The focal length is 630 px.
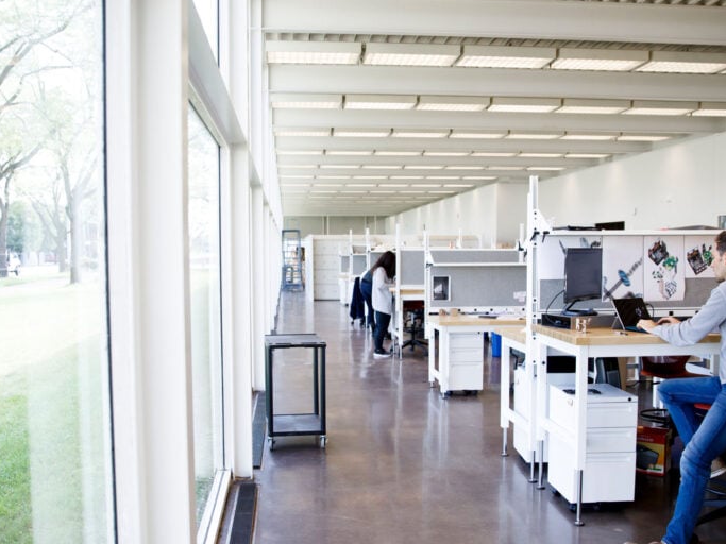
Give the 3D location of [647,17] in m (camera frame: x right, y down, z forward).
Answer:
(2.46, -2.20, 5.64)

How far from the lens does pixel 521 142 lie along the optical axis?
10.8 metres

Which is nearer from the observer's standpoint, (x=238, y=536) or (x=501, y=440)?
(x=238, y=536)

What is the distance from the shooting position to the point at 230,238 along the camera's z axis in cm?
343

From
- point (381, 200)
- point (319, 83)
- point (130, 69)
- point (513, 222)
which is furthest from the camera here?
point (381, 200)

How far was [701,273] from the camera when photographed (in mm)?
3938

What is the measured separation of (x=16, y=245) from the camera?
3.35ft

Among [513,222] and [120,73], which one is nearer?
[120,73]

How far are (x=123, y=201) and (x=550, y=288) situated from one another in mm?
3028

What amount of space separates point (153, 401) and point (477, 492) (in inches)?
92.6

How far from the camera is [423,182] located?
16.8 m

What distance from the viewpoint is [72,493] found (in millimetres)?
1190

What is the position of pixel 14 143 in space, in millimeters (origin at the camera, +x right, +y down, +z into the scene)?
(-559, -205, 992)

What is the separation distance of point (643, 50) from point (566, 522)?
517cm

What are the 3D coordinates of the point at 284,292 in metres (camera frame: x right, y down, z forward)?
(-2.57, 0.68, 20.29)

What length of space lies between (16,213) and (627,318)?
9.59 feet

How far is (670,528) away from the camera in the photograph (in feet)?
8.24

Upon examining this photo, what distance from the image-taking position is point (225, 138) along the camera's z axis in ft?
10.7

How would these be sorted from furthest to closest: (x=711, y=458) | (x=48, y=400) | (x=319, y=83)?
(x=319, y=83) > (x=711, y=458) > (x=48, y=400)

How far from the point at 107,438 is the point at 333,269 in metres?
15.0

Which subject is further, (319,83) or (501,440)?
(319,83)

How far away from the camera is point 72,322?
3.93 ft

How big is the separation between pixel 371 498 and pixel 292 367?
4.09 m
